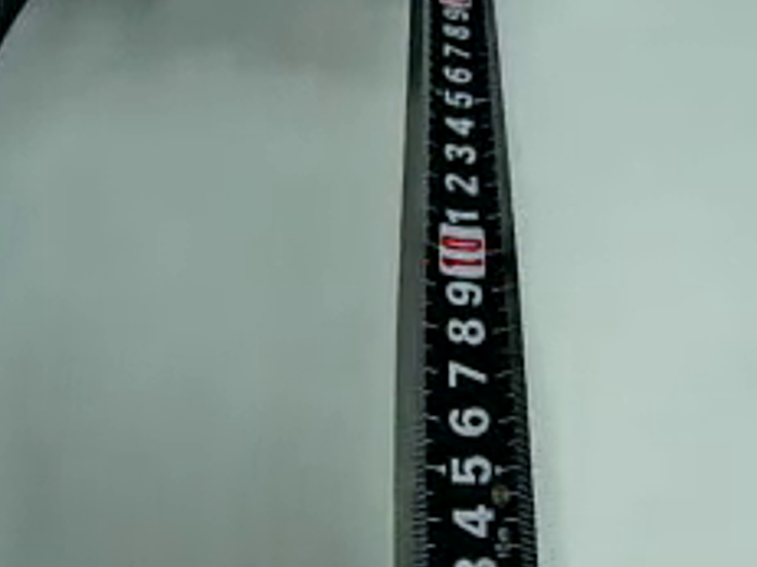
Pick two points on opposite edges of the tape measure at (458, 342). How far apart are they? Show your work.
True size ~ 2.4 cm
Opposite edges: (405, 345), (520, 339)
Size in the image = sqrt((520 - 405)**2 + (345 - 339)**2) = 115 px
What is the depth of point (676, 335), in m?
0.157
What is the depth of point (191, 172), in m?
0.180
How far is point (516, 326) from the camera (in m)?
0.150
